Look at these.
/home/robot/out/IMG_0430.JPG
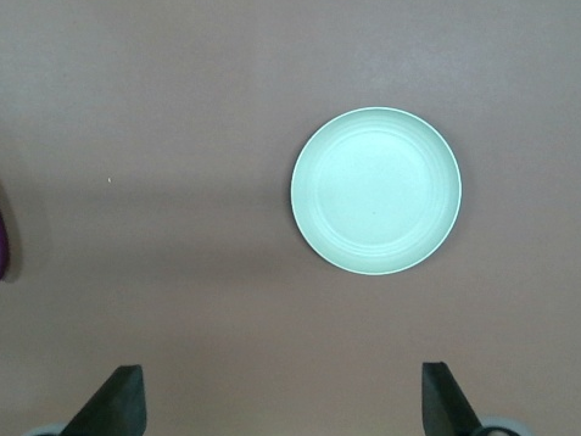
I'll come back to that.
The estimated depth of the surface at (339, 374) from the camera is 70 cm.
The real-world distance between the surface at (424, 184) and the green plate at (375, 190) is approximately 7 cm.
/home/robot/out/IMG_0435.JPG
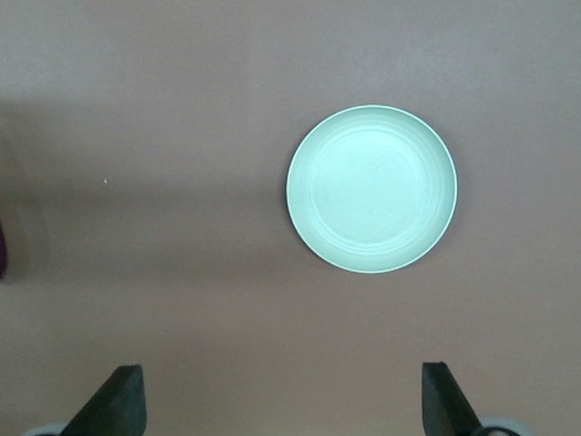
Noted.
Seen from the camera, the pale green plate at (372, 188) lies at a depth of 63 cm.
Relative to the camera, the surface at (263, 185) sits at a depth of 65 cm.
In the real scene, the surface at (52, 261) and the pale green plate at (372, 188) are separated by 47 cm, point to point.
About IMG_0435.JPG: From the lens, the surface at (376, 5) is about 59 cm away.
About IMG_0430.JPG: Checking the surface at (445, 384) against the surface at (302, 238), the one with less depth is the surface at (445, 384).
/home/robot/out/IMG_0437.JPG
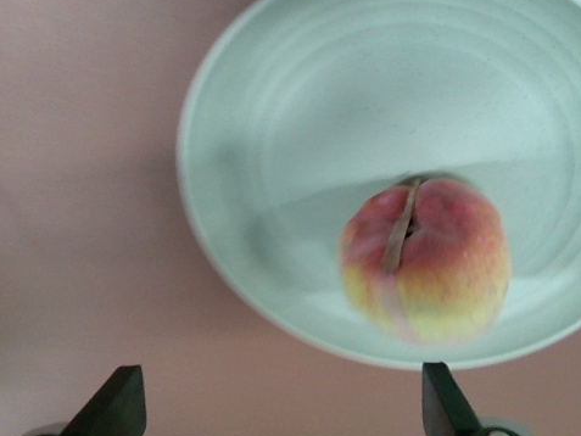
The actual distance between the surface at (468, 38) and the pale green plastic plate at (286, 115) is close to 9 cm.
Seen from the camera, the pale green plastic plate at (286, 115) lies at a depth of 23 cm.
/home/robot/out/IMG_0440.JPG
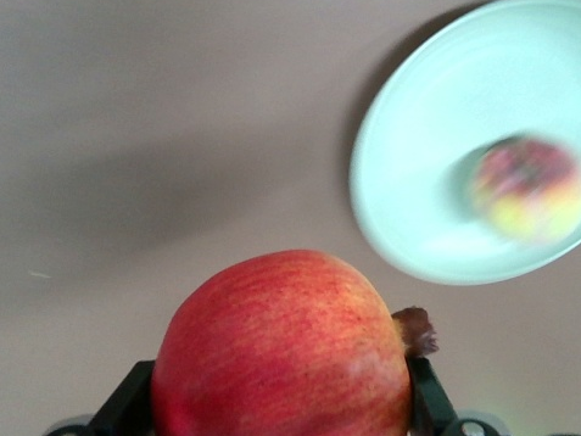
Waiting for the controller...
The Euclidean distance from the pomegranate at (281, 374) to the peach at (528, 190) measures 25 cm.
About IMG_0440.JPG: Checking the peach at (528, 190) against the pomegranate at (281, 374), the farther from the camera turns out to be the peach.
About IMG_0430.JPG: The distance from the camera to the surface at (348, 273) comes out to 66 cm.
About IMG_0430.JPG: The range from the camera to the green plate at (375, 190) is 63 cm.
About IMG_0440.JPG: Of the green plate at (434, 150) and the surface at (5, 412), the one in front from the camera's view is the green plate at (434, 150).
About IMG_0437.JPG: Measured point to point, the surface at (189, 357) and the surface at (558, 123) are 31 cm apart.
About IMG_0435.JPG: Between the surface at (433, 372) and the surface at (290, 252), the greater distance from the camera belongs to the surface at (290, 252).
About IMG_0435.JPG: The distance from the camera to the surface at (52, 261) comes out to 71 cm.
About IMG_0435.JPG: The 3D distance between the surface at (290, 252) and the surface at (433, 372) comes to 53 cm.
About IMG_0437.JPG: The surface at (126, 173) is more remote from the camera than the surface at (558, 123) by 9 cm.
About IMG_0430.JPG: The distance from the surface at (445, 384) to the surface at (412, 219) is 52 cm.
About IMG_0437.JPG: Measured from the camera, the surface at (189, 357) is 38 cm away.
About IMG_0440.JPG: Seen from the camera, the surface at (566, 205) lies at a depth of 30 cm.
